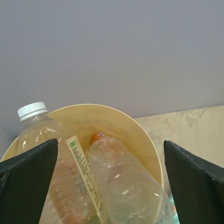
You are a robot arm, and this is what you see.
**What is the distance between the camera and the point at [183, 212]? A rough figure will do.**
100 mm

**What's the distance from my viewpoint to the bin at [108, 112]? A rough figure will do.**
313 mm

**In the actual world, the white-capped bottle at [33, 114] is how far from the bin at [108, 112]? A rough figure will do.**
117 mm

